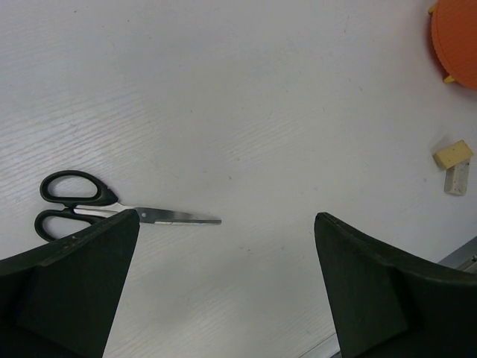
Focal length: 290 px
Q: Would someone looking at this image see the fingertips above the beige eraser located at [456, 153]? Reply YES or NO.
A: NO.
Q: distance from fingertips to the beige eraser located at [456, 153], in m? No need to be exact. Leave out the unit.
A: 0.32
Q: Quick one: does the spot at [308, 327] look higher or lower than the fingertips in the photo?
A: Lower.
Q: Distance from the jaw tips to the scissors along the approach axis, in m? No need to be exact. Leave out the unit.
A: 0.06
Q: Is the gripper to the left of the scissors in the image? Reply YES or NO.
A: NO.
